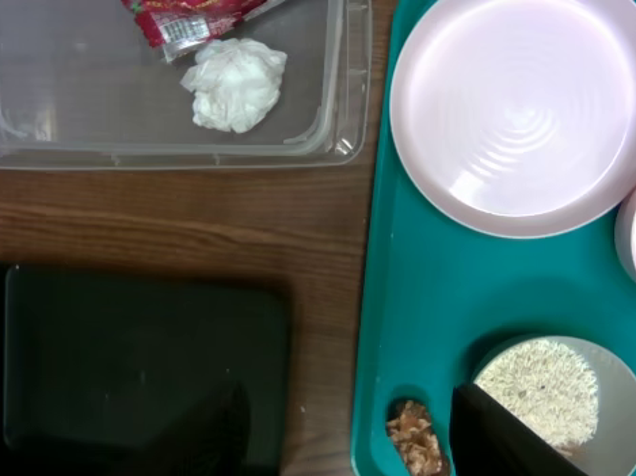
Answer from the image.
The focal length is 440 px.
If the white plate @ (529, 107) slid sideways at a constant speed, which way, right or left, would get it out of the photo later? left
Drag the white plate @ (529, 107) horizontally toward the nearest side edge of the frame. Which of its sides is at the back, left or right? left
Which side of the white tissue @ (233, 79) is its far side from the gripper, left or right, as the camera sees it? left
